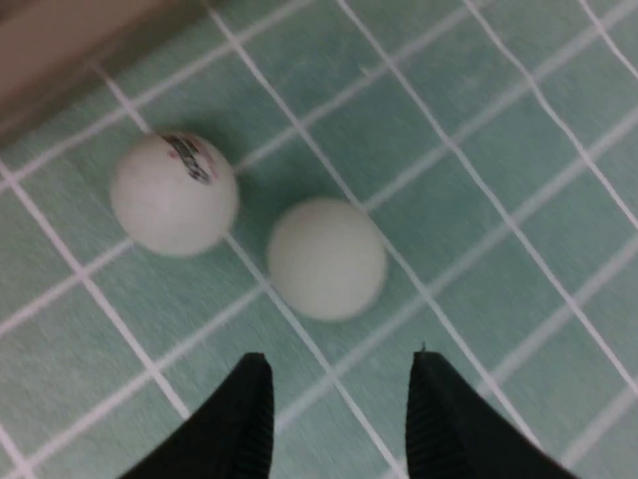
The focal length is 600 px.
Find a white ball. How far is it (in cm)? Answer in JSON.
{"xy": [325, 247], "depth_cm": 19.2}
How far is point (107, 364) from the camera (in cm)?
19.7
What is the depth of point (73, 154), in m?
0.209
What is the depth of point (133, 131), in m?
0.216
